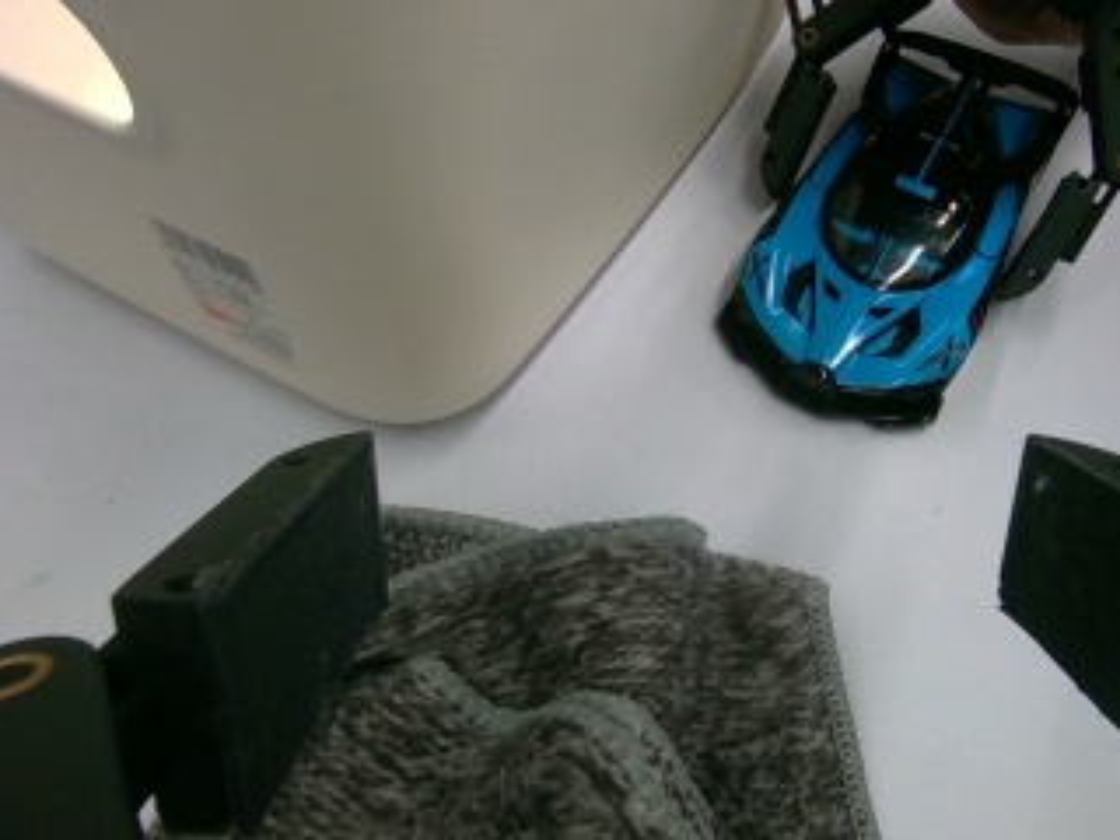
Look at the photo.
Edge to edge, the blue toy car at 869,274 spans 0.07 meters.
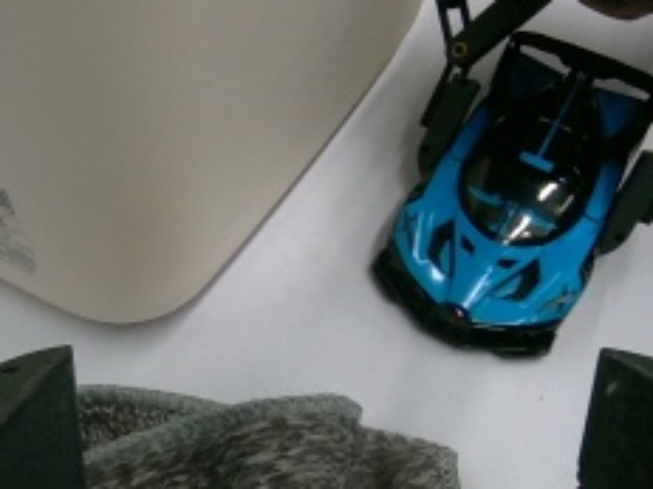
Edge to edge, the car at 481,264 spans 0.06 meters.
